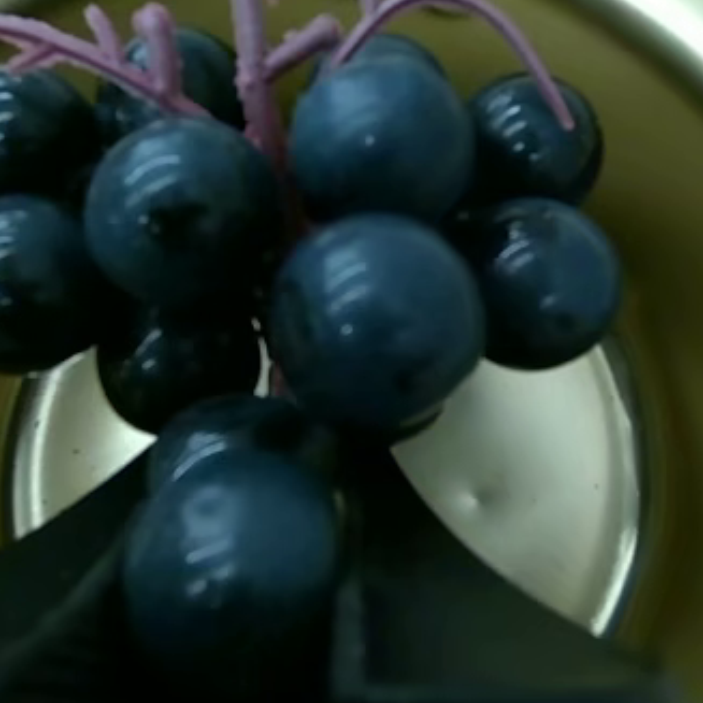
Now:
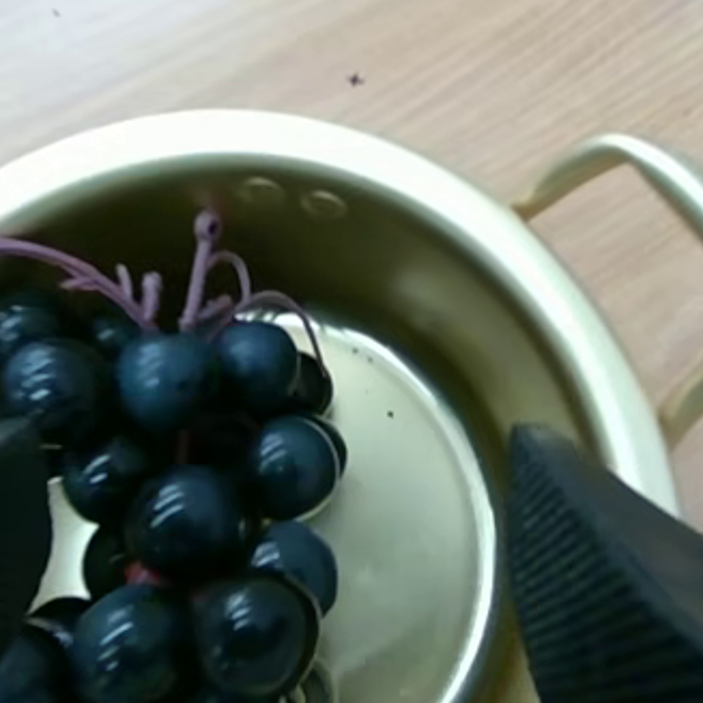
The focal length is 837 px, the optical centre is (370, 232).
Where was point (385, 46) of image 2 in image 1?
out of view
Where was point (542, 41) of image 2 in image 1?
out of view
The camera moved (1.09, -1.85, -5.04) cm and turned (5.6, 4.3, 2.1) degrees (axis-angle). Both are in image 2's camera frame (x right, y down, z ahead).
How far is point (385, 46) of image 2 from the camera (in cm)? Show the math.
Same point in image 1: out of view, so can't triangulate
Depth ≈ 26.6 cm
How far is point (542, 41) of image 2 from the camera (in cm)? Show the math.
Same point in image 1: out of view, so can't triangulate
Depth ≈ 26.8 cm
